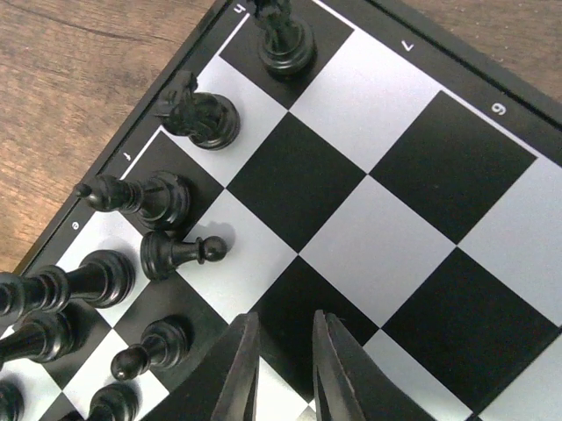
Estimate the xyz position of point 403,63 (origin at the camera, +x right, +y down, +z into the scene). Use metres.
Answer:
(0.037, -0.043, 0.100)

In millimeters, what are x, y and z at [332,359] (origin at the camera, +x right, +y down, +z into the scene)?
(11, 32, 72)

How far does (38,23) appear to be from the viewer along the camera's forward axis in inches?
6.06

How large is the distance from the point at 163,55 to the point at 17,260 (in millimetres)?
110

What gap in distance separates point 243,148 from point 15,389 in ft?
0.40

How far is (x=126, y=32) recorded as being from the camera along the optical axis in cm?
14.3

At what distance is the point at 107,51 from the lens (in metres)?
0.14

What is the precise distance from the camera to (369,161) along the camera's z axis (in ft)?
0.33

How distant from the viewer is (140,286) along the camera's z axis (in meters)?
0.12

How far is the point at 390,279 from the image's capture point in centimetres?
9.8

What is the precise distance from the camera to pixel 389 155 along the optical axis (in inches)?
3.92

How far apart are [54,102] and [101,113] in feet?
0.09

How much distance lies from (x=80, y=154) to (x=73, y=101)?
2.4 cm

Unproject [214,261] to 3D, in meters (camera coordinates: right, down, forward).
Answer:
(-0.020, 0.016, 0.107)

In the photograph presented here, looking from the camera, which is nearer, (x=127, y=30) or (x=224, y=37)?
(x=224, y=37)

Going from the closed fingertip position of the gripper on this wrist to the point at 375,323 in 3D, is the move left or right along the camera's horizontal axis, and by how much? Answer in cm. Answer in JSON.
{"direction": "right", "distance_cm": 2.6}

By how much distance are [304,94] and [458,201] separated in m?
0.06

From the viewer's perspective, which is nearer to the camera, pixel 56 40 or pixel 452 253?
pixel 452 253

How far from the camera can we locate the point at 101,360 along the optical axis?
0.389 feet

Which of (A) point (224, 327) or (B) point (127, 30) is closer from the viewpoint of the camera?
(A) point (224, 327)

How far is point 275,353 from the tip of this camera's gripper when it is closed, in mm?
13

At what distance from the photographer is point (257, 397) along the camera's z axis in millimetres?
105

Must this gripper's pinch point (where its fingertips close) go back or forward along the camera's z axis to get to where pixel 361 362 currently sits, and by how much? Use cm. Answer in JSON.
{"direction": "back", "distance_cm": 3.0}

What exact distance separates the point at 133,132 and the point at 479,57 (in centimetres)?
11.2

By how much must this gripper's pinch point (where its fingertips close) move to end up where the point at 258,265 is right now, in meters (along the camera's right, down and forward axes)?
(-0.008, -0.017, 0.012)
